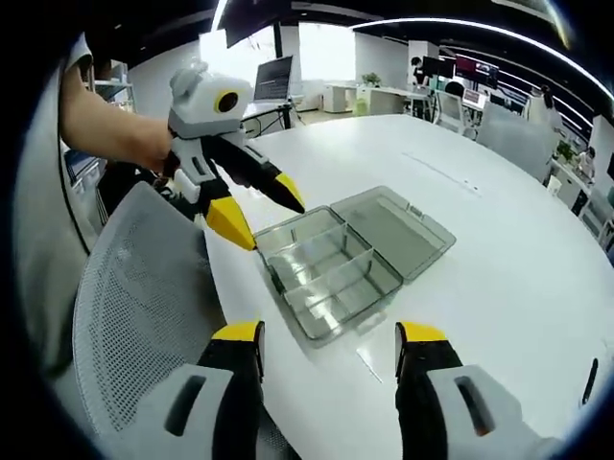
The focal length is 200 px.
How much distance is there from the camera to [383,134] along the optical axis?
27.59 inches

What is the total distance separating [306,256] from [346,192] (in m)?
0.192

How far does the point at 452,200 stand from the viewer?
0.376 m

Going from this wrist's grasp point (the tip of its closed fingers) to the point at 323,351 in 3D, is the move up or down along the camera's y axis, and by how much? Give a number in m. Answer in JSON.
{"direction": "down", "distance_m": 0.072}

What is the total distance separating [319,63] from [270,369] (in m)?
5.174

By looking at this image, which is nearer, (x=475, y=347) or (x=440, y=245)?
(x=475, y=347)

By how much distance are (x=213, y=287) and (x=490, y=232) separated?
508 mm

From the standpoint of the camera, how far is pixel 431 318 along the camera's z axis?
20.6 cm

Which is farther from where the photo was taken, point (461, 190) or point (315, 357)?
point (461, 190)

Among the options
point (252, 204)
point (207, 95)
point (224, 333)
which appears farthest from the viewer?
point (252, 204)

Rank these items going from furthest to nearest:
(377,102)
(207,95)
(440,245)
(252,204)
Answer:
(377,102), (252,204), (440,245), (207,95)

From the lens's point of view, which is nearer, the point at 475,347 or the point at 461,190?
the point at 475,347

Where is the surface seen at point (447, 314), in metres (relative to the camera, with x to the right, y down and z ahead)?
(0.157, 0.103, 0.206)

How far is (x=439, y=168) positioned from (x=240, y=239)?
56.5 cm

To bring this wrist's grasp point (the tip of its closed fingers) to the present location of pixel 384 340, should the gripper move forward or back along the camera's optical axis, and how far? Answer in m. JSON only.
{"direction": "forward", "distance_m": 0.068}

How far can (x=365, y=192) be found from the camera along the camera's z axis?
32.8 cm

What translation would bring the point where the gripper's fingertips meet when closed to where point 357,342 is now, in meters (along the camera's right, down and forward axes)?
(0.026, 0.064, 0.069)

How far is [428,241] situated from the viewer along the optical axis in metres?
0.281

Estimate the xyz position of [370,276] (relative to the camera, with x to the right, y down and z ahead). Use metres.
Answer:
(0.062, 0.056, 0.255)

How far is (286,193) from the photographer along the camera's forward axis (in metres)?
0.206

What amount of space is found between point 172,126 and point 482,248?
0.468 m

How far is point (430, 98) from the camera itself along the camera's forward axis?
283.1 centimetres

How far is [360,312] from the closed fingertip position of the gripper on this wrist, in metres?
0.059

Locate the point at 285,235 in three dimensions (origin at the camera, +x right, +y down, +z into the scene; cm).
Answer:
(-5.4, 0.3, 28.6)

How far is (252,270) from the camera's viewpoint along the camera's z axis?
272mm

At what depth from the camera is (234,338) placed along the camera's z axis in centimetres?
8.0

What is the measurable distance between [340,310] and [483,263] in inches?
9.77
